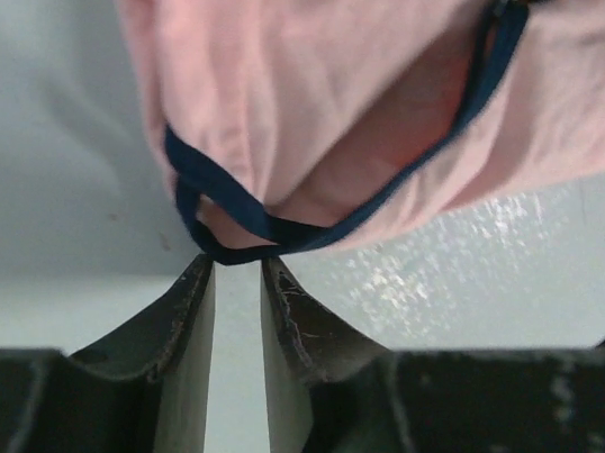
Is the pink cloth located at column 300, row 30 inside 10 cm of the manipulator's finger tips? yes
